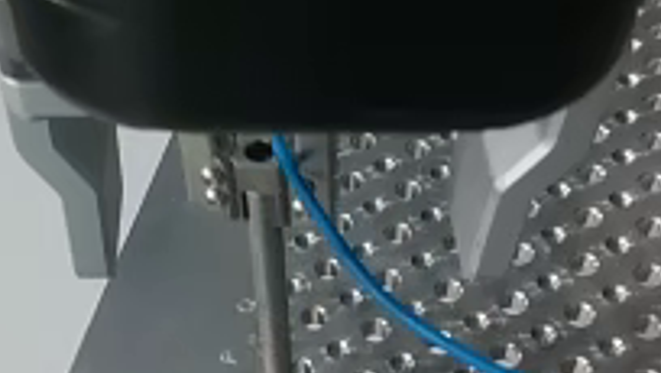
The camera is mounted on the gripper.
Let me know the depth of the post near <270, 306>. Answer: The post near <270, 306> sits about 9.5 in away.
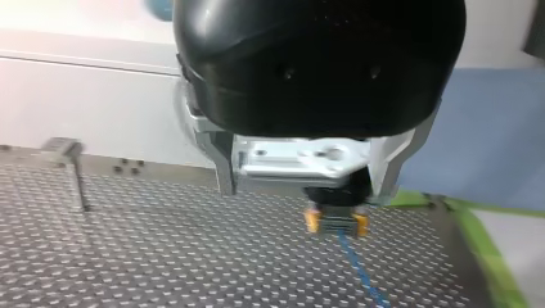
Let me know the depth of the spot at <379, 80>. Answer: The spot at <379, 80> sits about 3.2 in away.
